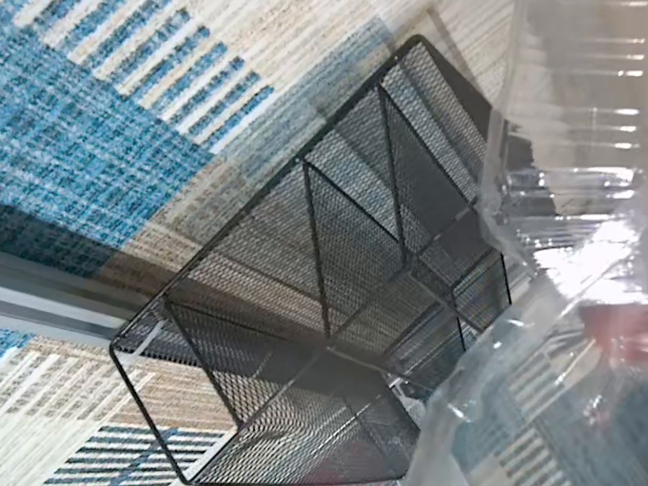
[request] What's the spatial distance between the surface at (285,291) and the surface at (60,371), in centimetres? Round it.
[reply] About 18 cm apart.
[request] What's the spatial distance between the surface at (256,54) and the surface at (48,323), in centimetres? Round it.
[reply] About 21 cm apart.
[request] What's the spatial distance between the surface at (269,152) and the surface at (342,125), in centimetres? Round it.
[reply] About 6 cm apart.
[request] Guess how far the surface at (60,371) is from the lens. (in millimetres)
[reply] About 571 mm from the camera.
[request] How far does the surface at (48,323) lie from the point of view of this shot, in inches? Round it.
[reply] The depth is 19 in.
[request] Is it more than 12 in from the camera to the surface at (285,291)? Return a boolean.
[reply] True
